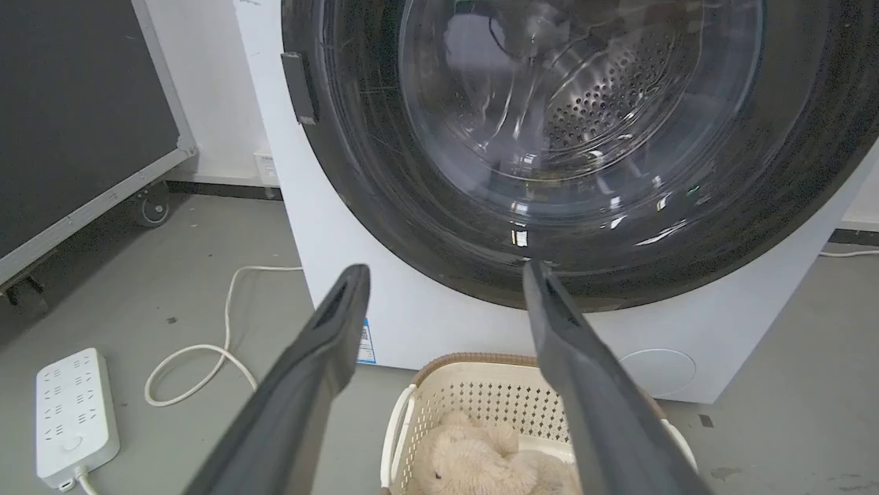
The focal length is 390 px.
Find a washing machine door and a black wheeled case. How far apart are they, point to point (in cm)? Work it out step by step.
Washing machine door: at (365, 176), depth: about 38.8 cm
Black wheeled case: at (50, 96), depth: about 71.1 cm
Gap in the image plane: about 73.7 cm
Depth gap = 71.1 - 38.8 = 32.3 cm
Distance = sqrt(gap in the image plane^2 + depth gap^2) = sqrt(73.7^2 + 32.3^2) = 80.5 cm
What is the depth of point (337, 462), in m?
0.539
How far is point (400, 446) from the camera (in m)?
0.419
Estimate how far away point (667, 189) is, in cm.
37.9
